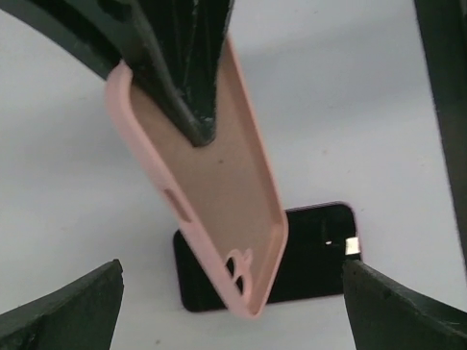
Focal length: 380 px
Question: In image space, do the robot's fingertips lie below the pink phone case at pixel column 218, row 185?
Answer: yes

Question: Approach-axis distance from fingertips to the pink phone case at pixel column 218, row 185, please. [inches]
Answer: 1.9

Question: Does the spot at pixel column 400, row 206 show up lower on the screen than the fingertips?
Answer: no

